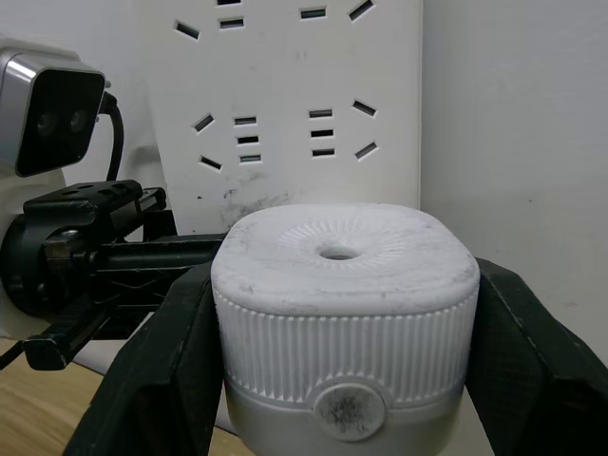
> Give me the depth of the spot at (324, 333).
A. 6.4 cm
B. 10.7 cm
A
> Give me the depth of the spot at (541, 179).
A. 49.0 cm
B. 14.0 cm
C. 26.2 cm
B
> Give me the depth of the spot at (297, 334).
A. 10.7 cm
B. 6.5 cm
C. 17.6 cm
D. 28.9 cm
B
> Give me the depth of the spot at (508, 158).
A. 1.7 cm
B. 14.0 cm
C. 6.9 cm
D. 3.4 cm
B
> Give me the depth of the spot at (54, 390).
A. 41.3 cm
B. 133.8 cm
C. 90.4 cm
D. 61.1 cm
A
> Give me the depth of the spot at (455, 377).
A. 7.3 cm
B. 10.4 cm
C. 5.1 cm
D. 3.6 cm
A
